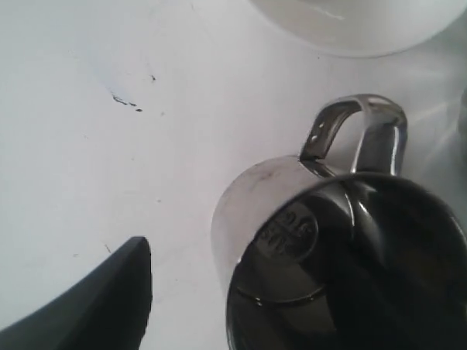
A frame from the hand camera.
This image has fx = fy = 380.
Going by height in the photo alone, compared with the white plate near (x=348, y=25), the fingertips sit lower.
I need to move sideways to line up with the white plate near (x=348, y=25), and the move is 56 mm right.
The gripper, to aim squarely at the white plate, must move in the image up.
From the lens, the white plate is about 194 mm away.
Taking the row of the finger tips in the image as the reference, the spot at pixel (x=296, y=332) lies below it.
